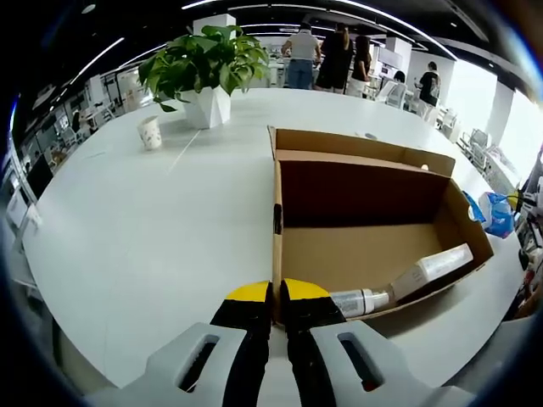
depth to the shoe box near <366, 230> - 22.4 centimeters
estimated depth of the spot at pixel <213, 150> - 38.5 centimeters
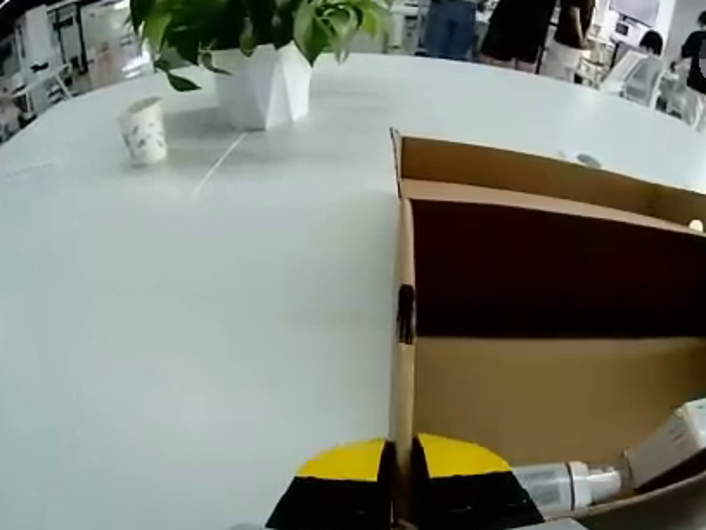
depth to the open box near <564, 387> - 18.9 centimeters
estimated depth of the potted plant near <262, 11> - 34.8 centimeters
